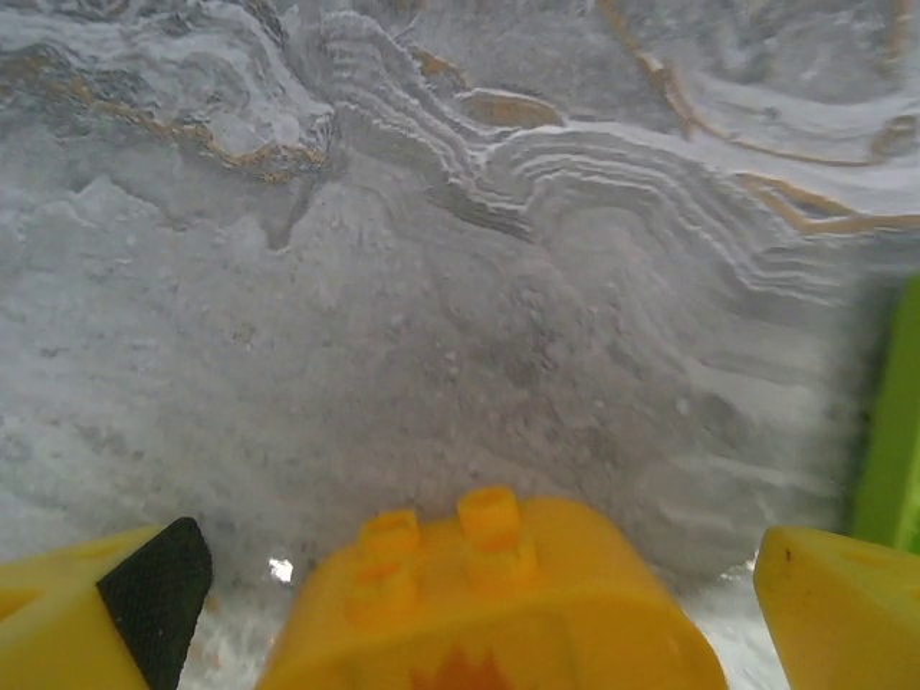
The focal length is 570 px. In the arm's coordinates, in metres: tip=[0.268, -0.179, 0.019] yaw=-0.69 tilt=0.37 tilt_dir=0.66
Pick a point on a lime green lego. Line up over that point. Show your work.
Lime green lego: pixel (886, 516)
Spot straight below the gripper: (474, 558)
Gap right in the image ≈ 0.067 m
Gap up in the image ≈ 0.006 m
Image right, in the arm's axes = (cos(yaw), sin(yaw)) = (cos(-0.69), sin(-0.69)) = (0.771, -0.637)
Image up, in the arm's axes = (-sin(yaw), cos(yaw)) = (0.637, 0.771)
Move = gap right * image right + gap up * image up = 0.067 * (0.771, -0.637) + 0.006 * (0.637, 0.771) = (0.055, -0.038) m
Goal = tip + move = (0.268, -0.179) + (0.055, -0.038) = (0.323, -0.217) m
Length of the move = sqrt(0.055^2 + (-0.038)^2) = 0.067 m
Lined up before the move (within 0.02 m)? 0.067 >= 0.02, so no
